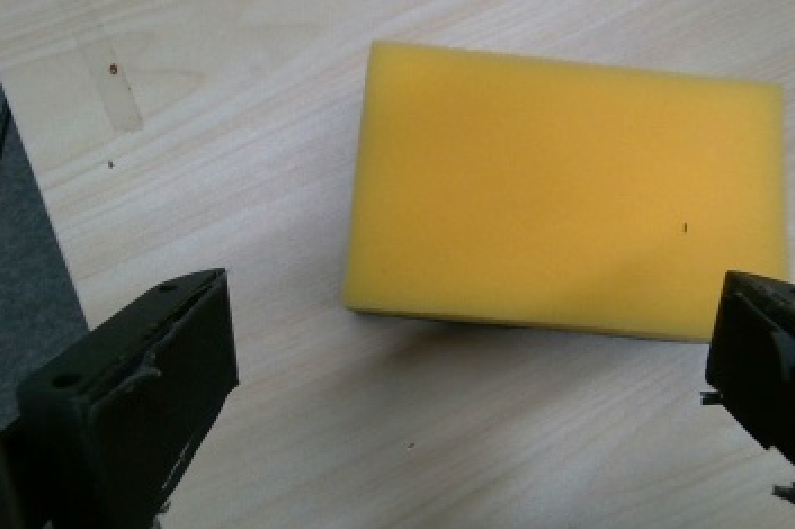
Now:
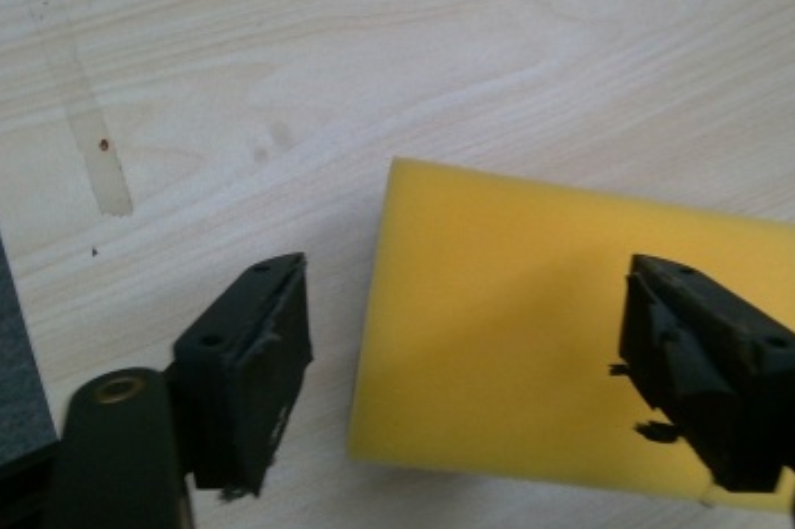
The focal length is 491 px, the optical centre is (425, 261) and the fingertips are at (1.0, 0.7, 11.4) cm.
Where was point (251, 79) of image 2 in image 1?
[244, 2]
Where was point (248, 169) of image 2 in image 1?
[247, 83]
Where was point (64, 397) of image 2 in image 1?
[92, 293]
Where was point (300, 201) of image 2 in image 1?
[297, 107]
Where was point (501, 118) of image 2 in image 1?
[482, 22]
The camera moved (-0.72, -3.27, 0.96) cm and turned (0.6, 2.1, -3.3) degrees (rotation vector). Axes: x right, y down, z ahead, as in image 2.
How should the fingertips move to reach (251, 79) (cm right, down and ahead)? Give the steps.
Same point in image 1: (244, 2)
Lens distortion: small
Corrected for the turn = (244, 2) rotated by (-0.6, -2.1, 3.3) degrees = (240, -6)
Shift in y = -6 - 79 = -85 px
Pixels from centre = -6 - 261 = -267 px
Depth = (focal length * move down - pixels from centre * move ahead) / shift = (491 * (-3.27) - (-267) * 0.96) / (-85) = (-1605.57 - (-256.32)) / (-85) = -1349.25 / (-85) = 15.9 cm
Right of the camera = (x - centre x) * depth / focal length = (251 - 425) * 15.9 / 491 = -5.6 cm
Down from the camera = (y - centre y) * depth / focal length = (79 - 261) * 15.9 / 491 = -5.9 cm
From the fingertips = (right, down, depth) - fingertips = (-5.6, -5.9, 15.9) - (1.0, 0.7, 11.4) = (-6.6, -6.6, 4.5) cm
Between the fingers? no
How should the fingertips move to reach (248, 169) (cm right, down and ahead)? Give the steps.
Same point in image 1: (247, 83)
Lens distortion: small
Corrected for the turn = (247, 83) rotated by (-0.6, -2.1, 3.3) degrees = (238, 76)
Shift in y = 76 - 169 = -93 px
Pixels from centre = 76 - 261 = -185 px
Depth = (focal length * move down - pixels from centre * move ahead) / shift = (491 * (-3.27) - (-185) * 0.96) / (-93) = (-1605.57 - (-177.6)) / (-93) = -1427.97 / (-93) = 15.4 cm
Right of the camera = (x - centre x) * depth / focal length = (248 - 425) * 15.4 / 491 = -5.6 cm
Down from the camera = (y - centre y) * depth / focal length = (169 - 261) * 15.4 / 491 = -2.9 cm
From the fingertips = (right, down, depth) - fingertips = (-5.6, -2.9, 15.4) - (1.0, 0.7, 11.4) = (-6.6, -3.6, 4.0) cm
Between the fingers? no
